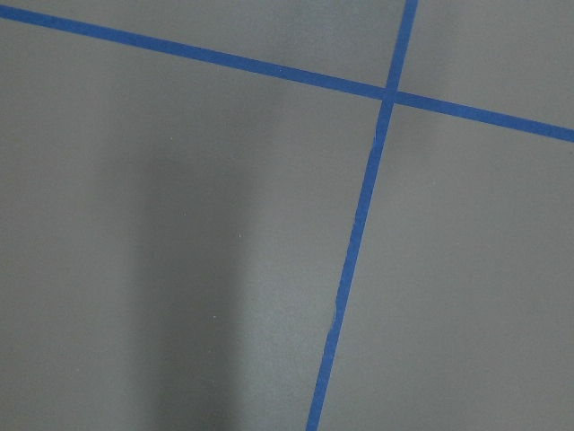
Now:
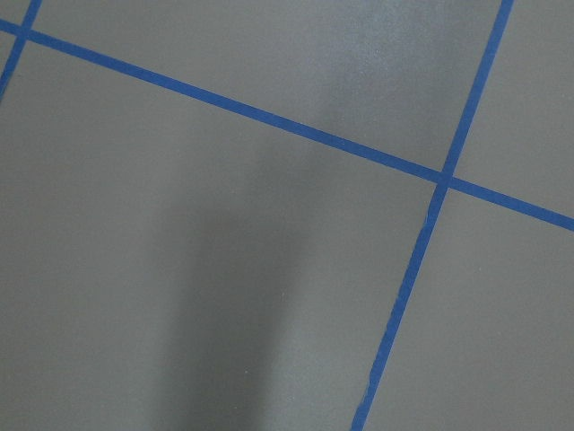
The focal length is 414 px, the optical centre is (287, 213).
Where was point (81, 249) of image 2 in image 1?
[23, 218]
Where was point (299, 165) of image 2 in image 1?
[237, 100]
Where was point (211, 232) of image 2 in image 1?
[156, 182]
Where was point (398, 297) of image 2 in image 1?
[355, 222]
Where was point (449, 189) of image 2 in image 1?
[395, 105]
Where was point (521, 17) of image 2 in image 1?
out of view
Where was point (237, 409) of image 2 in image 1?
[211, 353]
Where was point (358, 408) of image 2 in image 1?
[328, 334]
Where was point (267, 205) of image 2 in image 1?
[210, 146]
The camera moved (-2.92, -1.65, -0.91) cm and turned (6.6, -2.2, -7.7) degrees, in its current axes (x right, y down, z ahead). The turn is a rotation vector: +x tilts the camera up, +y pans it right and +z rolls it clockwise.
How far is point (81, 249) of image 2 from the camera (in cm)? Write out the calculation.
Same point in image 1: (23, 218)
Lens distortion: small
Corrected for the turn = (23, 218) rotated by (-6.6, 2.2, 7.7) degrees = (43, 231)
Parallax in x = 43 - 81 = -38 px
Pixels from centre = 43 - 287 = -244 px
Depth = (focal length · move right - pixels from centre · move ahead) / parallax = (414 · (-2.92) - (-244) · (-0.91)) / (-38) = (-1208.88 - 222.04) / (-38) = -1430.92 / (-38) = 37.7 cm
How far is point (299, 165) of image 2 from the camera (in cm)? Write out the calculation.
Same point in image 1: (237, 100)
Lens distortion: small
Corrected for the turn = (237, 100) rotated by (-6.6, 2.2, 7.7) degrees = (266, 146)
Parallax in x = 266 - 299 = -33 px
Pixels from centre = 266 - 287 = -21 px
Depth = (focal length · move right - pixels from centre · move ahead) / parallax = (414 · (-2.92) - (-21) · (-0.91)) / (-33) = (-1208.88 - 19.11) / (-33) = -1227.99 / (-33) = 37.2 cm
